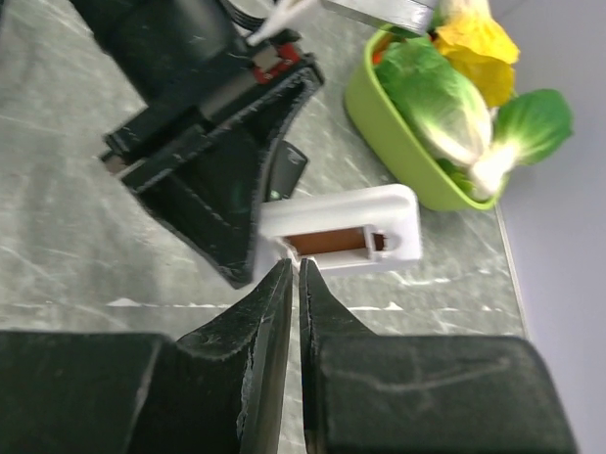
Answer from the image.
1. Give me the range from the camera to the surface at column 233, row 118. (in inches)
About 6.3 inches.
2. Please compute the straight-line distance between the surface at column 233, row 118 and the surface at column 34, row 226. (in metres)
About 0.220 metres, straight-line.
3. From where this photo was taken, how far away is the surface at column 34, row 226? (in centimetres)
Approximately 29.0 centimetres.
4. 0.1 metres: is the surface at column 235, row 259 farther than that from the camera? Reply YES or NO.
YES
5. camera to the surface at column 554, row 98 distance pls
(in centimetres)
Looks like 55.6 centimetres.
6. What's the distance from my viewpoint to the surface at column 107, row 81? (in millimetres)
The camera is 355 millimetres from the surface at column 107, row 81.
